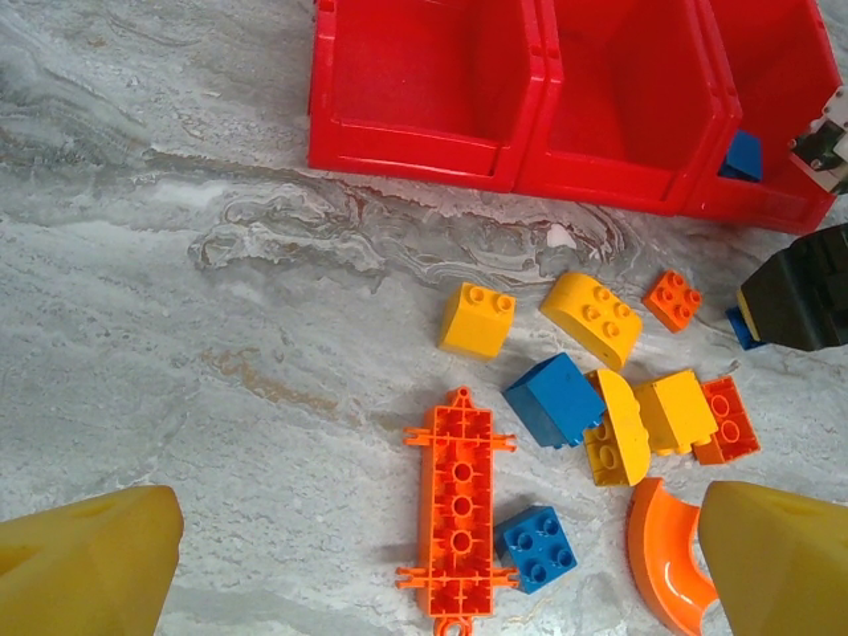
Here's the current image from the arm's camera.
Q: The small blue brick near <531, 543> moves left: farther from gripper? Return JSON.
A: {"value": false}
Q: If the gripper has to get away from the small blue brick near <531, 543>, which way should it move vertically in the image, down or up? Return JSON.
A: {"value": "up"}
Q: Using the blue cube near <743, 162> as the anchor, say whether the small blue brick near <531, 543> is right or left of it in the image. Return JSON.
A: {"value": "left"}
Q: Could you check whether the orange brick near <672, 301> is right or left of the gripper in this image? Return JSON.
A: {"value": "right"}
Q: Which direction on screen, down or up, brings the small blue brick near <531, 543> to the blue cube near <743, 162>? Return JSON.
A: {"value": "up"}
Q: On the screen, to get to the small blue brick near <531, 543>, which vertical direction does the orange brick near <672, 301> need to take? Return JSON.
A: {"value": "down"}
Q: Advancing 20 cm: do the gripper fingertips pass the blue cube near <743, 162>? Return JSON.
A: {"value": false}
